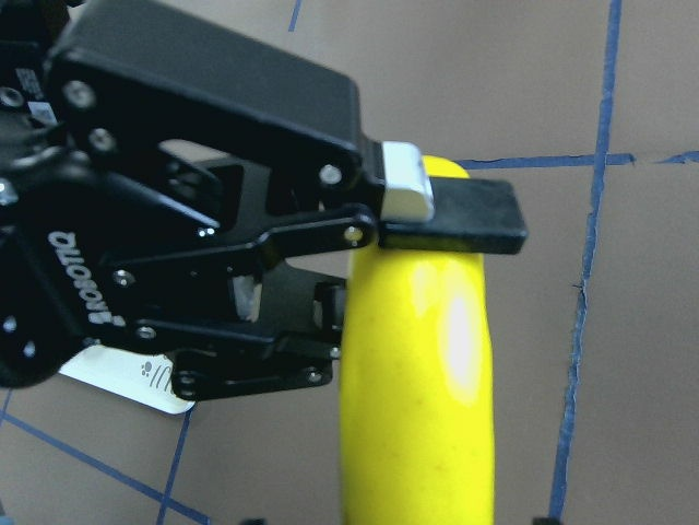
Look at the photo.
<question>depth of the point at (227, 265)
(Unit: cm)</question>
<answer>12.8</answer>
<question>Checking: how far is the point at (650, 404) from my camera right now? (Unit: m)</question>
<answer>0.357</answer>
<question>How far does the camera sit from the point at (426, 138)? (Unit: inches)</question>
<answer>20.5</answer>
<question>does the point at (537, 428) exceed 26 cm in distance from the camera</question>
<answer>Yes.</answer>
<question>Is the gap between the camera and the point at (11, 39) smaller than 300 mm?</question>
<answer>Yes.</answer>
